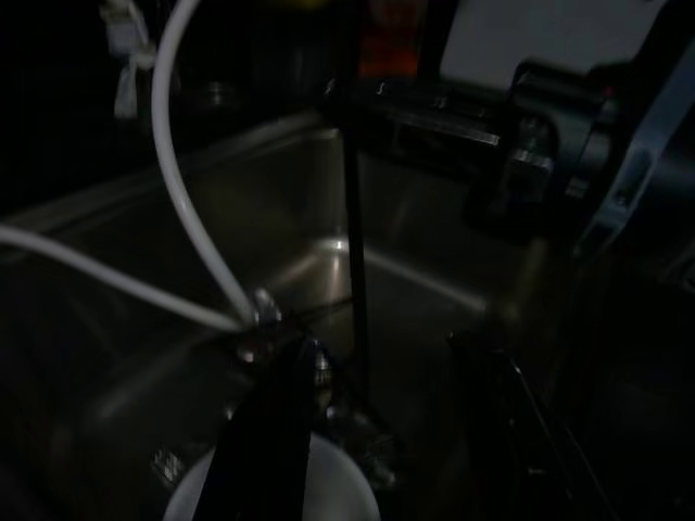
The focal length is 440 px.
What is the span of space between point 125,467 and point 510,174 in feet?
1.31

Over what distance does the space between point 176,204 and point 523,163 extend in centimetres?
22.7

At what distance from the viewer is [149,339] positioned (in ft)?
1.42

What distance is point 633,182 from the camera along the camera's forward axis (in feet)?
0.36

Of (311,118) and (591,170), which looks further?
(311,118)

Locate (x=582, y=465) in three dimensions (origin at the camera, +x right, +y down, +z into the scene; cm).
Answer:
(3.5, 3.1, 6.6)

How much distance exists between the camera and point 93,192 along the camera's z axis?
1.191ft

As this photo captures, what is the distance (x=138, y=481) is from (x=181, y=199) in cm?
25.0

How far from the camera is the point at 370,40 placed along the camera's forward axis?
580mm

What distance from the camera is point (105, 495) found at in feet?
1.13

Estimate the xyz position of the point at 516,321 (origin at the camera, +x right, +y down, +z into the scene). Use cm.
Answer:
(20.0, 7.6, 54.0)

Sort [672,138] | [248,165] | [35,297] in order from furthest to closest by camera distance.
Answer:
[248,165] → [35,297] → [672,138]

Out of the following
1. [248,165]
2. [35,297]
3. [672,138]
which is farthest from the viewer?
[248,165]

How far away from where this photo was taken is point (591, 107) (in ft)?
0.37

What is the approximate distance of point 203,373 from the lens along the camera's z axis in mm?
454

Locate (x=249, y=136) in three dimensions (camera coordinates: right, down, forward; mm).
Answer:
(-113, -134, 474)

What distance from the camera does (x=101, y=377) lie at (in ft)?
1.29

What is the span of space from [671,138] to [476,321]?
0.46 m

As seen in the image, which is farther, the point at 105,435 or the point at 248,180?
the point at 248,180

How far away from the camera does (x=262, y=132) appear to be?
48.6 centimetres

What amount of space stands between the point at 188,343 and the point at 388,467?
0.24 metres

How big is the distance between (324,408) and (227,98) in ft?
1.16

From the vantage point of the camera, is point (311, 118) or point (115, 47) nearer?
point (115, 47)
